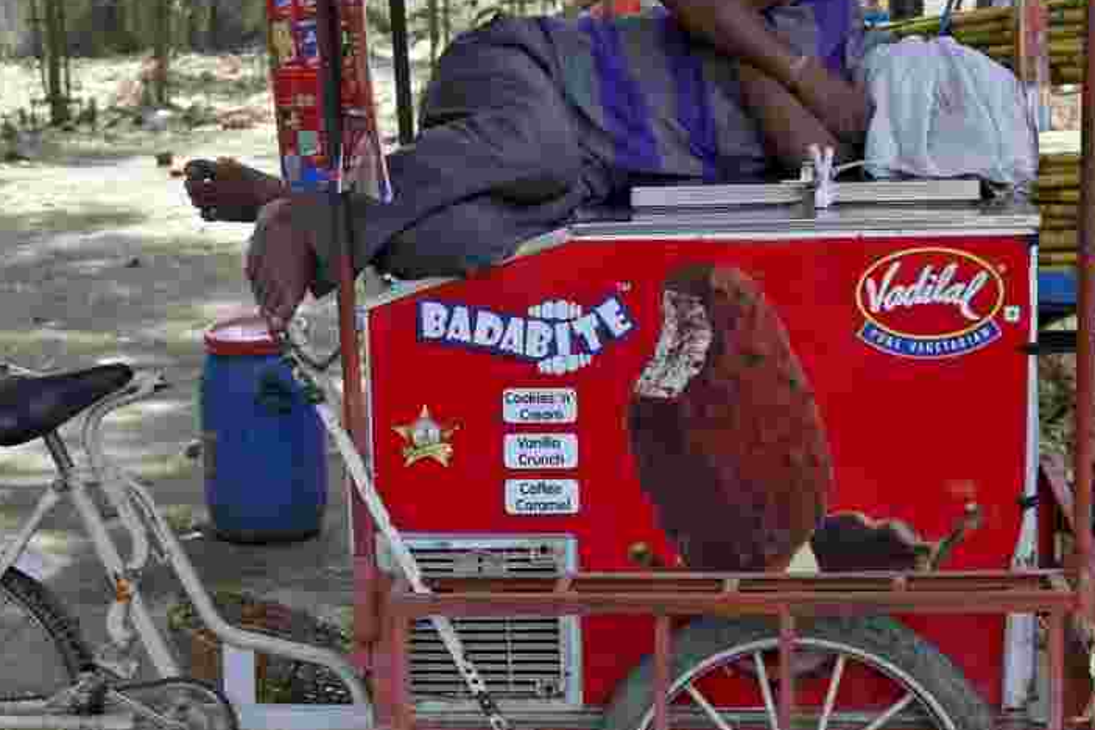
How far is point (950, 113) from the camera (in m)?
3.938
